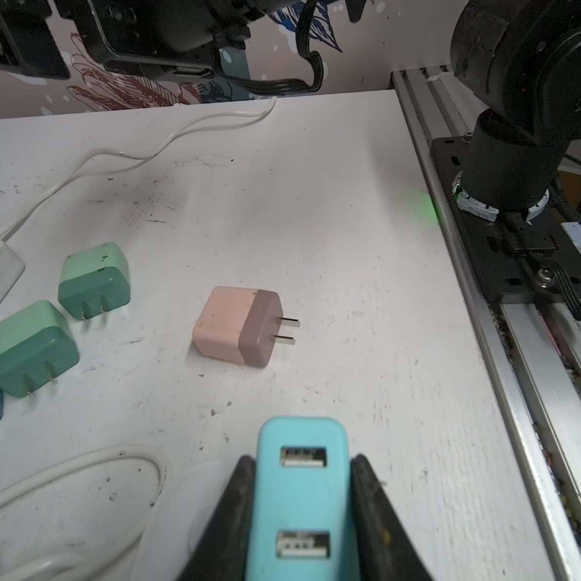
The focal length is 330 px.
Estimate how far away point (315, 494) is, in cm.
8.0
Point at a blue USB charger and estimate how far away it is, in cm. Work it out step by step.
Position in the image: (301, 539)
Endpoints: (253, 498), (349, 498)
Apparent span = 349 - 253 = 96 px
Real span ≈ 2.3 cm
Depth = focal length × real span / apparent span = 330 × 2.3 / 96 = 7.9 cm
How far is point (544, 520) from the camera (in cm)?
14.8
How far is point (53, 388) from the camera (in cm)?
21.0
